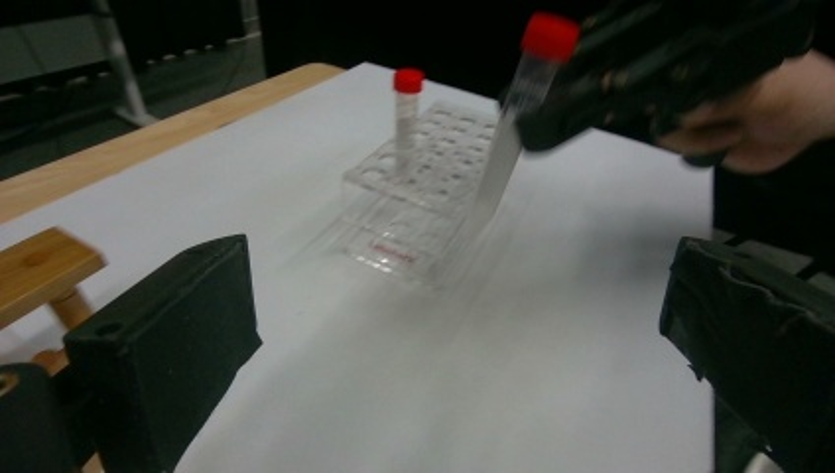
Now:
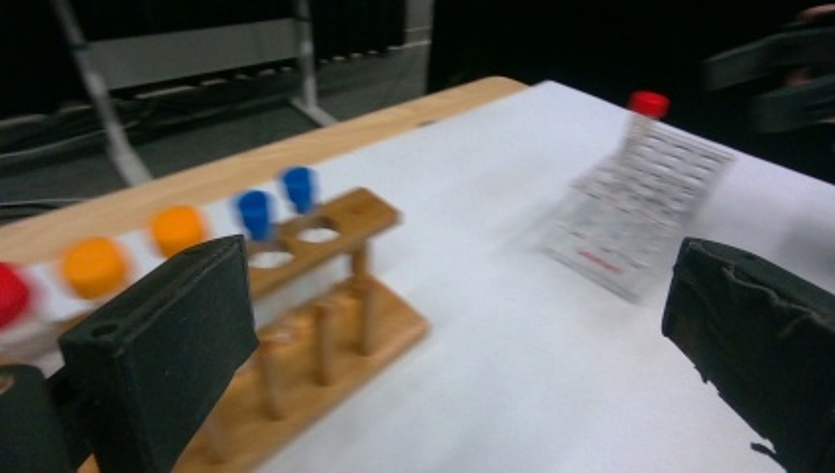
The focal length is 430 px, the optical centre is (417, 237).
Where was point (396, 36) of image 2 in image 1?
[236, 27]
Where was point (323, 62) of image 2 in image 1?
[150, 62]
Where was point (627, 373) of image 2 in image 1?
[421, 368]
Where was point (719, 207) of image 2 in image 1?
[521, 173]
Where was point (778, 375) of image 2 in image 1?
on the gripper
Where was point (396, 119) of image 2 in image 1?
[191, 123]
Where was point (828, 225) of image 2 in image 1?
[610, 175]
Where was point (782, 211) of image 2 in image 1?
[575, 168]
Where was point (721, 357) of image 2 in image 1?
on the gripper
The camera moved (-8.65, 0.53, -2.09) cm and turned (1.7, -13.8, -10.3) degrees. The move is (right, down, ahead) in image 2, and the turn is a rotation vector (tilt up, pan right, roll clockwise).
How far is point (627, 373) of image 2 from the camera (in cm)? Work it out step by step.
Match in image 1: (421, 368)
Lens distortion: small
Without the rotation = (421, 368) rotated by (-1.7, 13.8, 10.3) degrees = (501, 394)
Shift in x = 501 - 627 = -126 px
Pixels from centre = 501 - 417 = 84 px
Depth = (focal length * move right - pixels from centre * move ahead) / shift = (430 * (-8.65) - 84 * (-2.09)) / (-126) = (-3719.5 - (-175.56)) / (-126) = -3543.94 / (-126) = 28.1 cm
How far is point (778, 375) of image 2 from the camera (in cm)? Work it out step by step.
Match in image 1: it moves with the camera, so can't triangulate
Depth by eye: about 6.4 cm
